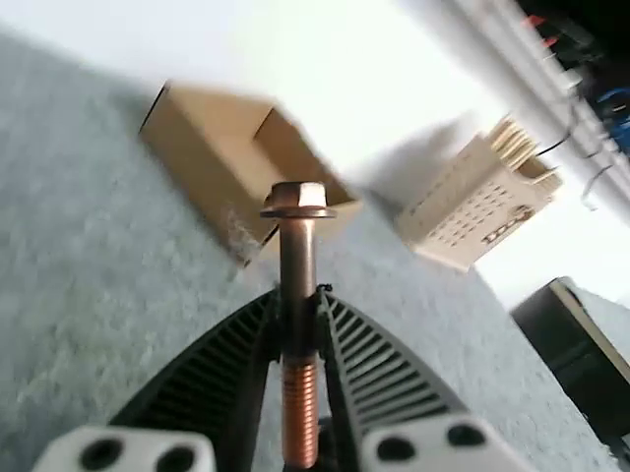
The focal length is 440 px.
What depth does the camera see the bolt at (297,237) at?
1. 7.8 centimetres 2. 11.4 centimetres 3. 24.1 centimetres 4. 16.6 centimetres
2.
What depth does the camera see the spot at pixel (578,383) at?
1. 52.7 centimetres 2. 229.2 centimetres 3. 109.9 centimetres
3.
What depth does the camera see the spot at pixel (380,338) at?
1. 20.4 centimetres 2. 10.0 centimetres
2.
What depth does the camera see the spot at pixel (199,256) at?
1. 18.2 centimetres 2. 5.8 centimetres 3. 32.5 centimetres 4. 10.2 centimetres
3.
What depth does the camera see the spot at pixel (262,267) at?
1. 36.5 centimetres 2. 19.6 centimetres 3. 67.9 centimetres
1.
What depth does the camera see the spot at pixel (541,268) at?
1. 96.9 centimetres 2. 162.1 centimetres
1.
